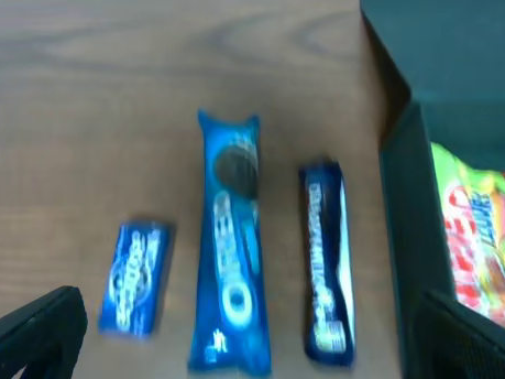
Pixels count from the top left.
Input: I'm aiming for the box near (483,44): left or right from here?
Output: right
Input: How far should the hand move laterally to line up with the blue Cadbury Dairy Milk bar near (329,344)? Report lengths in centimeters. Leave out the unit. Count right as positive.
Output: 5
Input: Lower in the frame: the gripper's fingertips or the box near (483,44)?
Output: the gripper's fingertips
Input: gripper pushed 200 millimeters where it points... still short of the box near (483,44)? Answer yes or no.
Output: yes
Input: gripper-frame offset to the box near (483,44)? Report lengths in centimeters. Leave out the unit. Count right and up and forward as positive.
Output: [19, 5, 24]
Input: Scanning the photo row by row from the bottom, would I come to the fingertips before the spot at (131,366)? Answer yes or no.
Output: no
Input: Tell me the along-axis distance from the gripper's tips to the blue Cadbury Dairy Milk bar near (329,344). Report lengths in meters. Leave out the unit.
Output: 0.09
